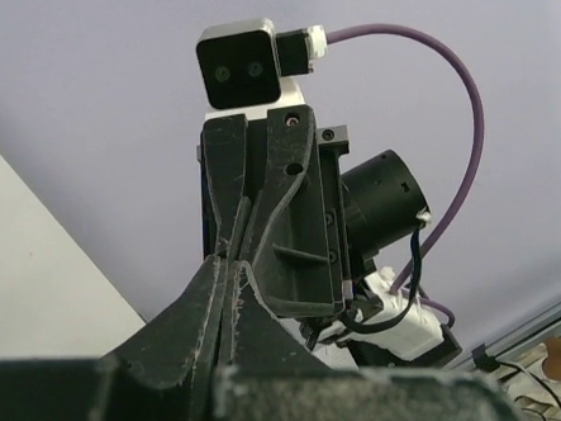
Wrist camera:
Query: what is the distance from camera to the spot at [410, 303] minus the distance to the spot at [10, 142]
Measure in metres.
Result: -0.434
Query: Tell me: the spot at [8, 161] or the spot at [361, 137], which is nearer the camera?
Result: spot at [361, 137]
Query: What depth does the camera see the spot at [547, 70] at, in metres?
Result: 0.671
